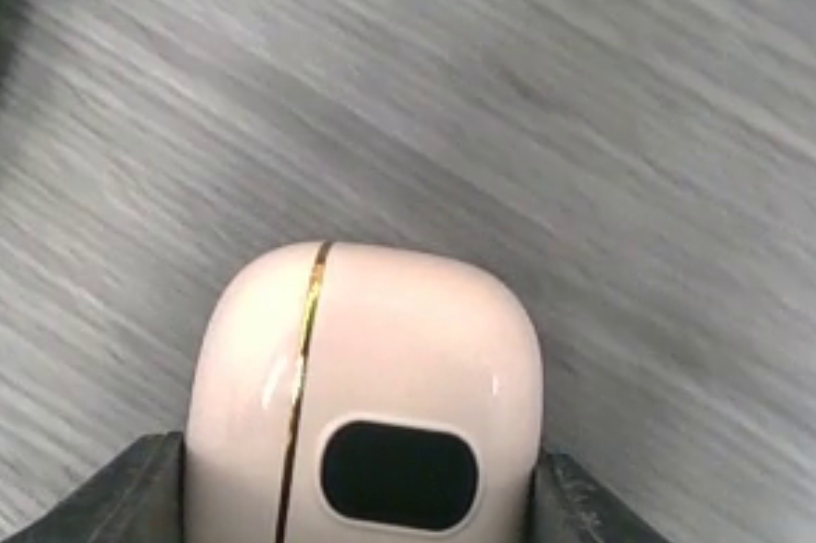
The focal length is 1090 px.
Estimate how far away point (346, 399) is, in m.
0.131
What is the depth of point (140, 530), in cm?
11.6
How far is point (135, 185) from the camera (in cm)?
15.6
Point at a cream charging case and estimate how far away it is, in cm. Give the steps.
Pixel: (366, 394)
Edges: (187, 426), (531, 479)
Apparent size = √((531 - 187)² + (479 - 426)²) = 348 px
Real size ≈ 4.3 cm
Depth = focal length × real size / apparent size = 1090 × 4.3 / 348 = 13.5 cm
